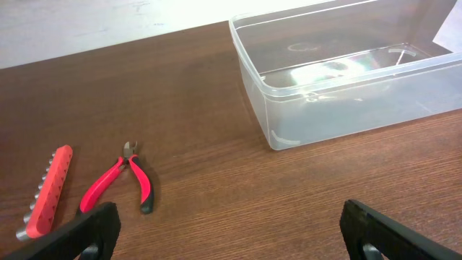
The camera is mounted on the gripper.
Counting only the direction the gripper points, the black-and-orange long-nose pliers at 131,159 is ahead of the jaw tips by 6.9in.
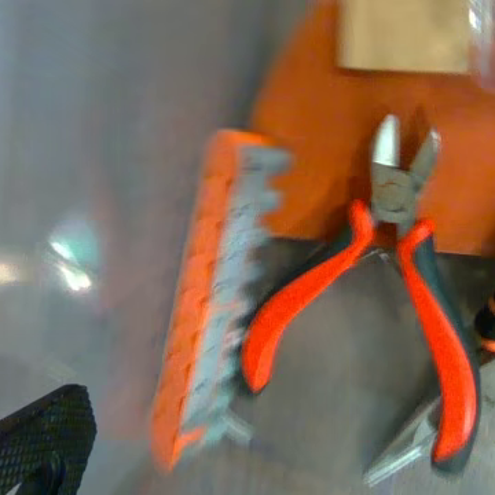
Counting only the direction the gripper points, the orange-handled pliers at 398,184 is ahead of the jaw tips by 2.2in.
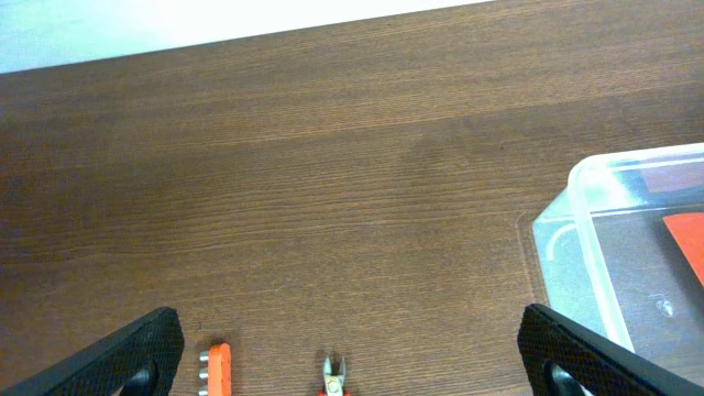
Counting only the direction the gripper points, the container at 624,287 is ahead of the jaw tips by 5.9in.
